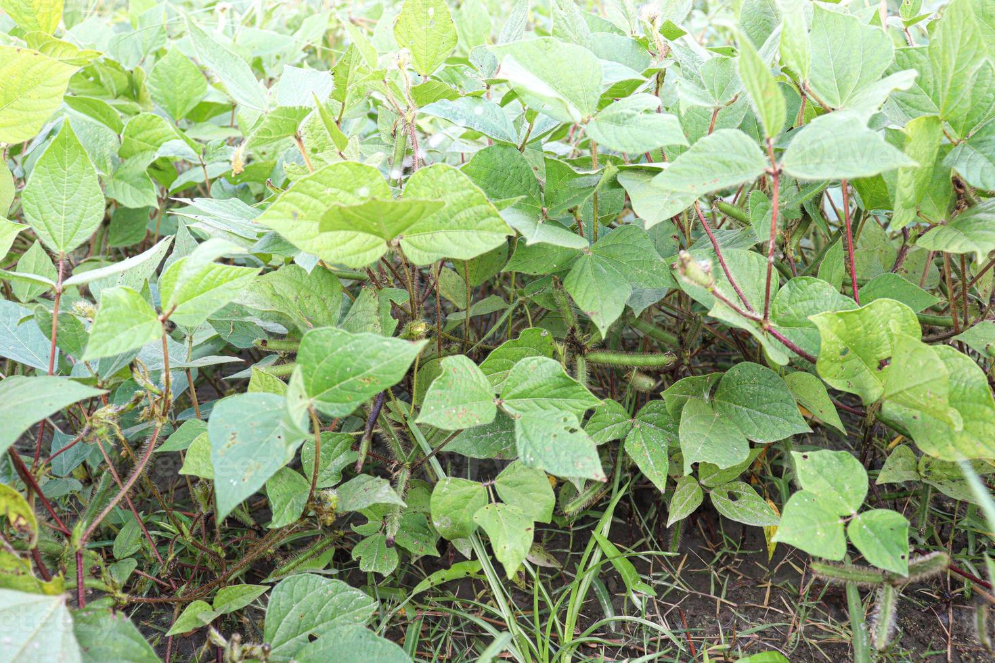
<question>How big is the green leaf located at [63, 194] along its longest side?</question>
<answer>About 8.6 cm.</answer>
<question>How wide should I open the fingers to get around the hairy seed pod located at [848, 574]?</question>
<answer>About 1.2 cm.</answer>
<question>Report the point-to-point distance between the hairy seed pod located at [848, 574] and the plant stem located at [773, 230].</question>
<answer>About 20.7 cm.</answer>
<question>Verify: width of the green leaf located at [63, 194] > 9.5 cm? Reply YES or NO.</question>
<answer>NO.</answer>
